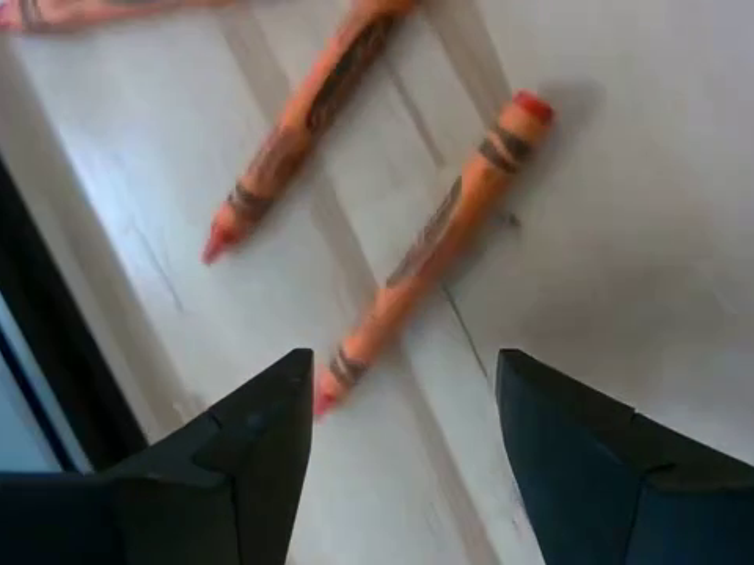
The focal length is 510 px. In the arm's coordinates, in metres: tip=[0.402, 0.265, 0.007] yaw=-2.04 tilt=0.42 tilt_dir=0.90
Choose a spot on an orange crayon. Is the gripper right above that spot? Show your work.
Orange crayon: at (429, 251)
Where the gripper would land: (423, 361)
Error right in the image ≈ 0.002 m
Error up in the image ≈ 0.027 m
Image right, in the arm's axes = (cos(yaw), sin(yaw)) = (cos(-2.04), sin(-2.04)) = (-0.452, -0.892)
Image up, in the arm's axes = (-sin(yaw), cos(yaw)) = (0.892, -0.452)
Move = error right * image right + error up * image up = 0.002 * (-0.452, -0.892) + 0.027 * (0.892, -0.452) = (0.023, -0.014) m
New position = tip + move = (0.402, 0.265) + (0.023, -0.014) = (0.425, 0.251) m
Length of the move = sqrt(0.023^2 + (-0.014)^2) = 0.027 m
Lined up (within 0.02 m)? 0.027 >= 0.02, so no
